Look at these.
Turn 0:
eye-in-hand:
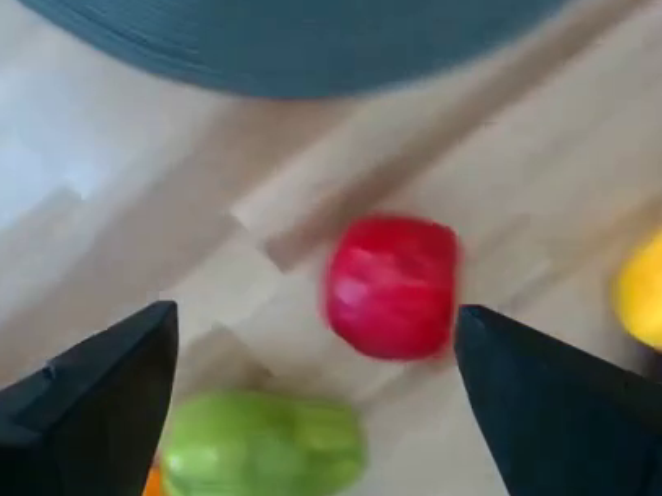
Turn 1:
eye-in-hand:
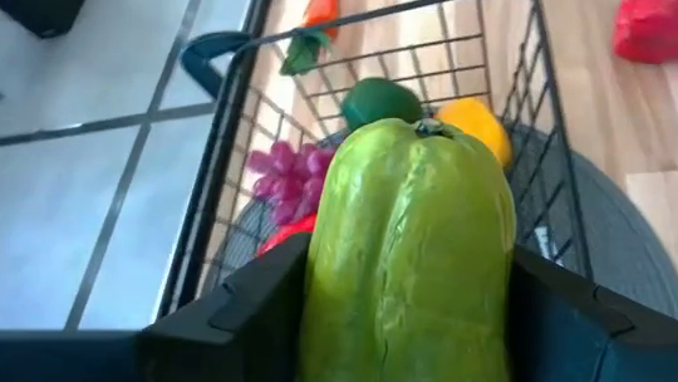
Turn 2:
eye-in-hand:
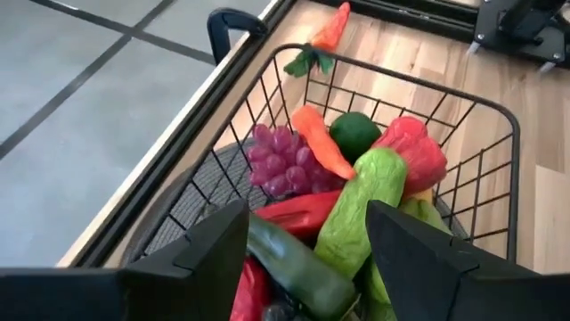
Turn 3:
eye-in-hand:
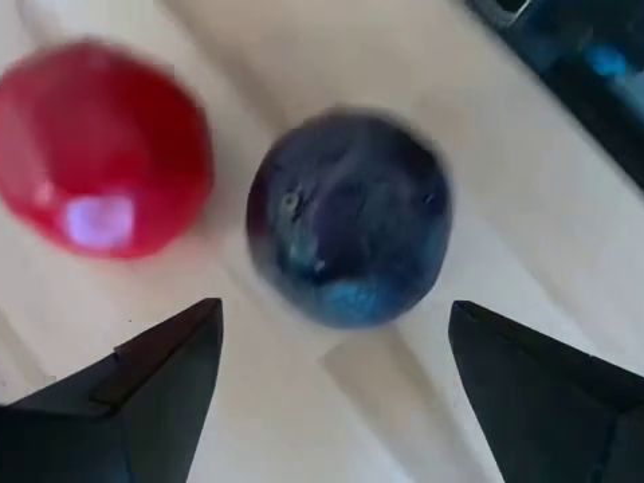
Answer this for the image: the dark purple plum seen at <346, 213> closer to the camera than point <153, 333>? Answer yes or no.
No.
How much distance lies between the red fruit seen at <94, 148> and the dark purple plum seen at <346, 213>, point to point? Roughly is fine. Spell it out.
Sixty-eight millimetres.
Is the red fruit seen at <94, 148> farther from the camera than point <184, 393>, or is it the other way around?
The red fruit seen at <94, 148>.
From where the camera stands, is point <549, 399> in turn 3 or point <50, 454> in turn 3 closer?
Point <50, 454> in turn 3.
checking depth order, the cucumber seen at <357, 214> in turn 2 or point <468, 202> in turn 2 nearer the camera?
The cucumber seen at <357, 214> in turn 2.
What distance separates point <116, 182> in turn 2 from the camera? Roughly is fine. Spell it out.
One thousand two hundred forty-nine millimetres.
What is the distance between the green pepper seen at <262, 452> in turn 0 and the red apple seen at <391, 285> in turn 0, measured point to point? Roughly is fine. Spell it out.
Ninety-eight millimetres.
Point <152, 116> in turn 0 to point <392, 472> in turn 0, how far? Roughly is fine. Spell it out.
Two hundred forty-six millimetres.
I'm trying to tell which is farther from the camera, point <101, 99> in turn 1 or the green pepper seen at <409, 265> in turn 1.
Point <101, 99> in turn 1.
